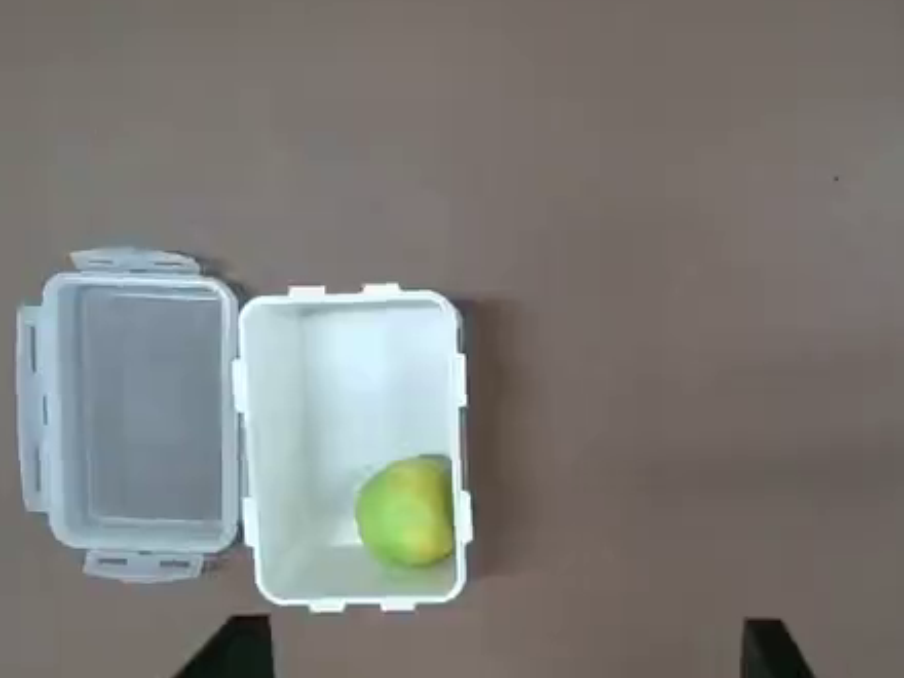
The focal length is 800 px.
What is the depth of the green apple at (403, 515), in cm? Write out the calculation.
Actual span ~ 7.8 cm
Edges: (401, 461), (406, 566)
Span in pixels = sqrt((406 - 401)**2 + (566 - 461)**2) = 105 px
Depth = focal length * actual span / span in pixels = 800 * 7.8 / 105 = 59.4 cm
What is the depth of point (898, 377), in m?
0.65
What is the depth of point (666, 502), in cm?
65.6
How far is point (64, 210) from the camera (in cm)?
63.3
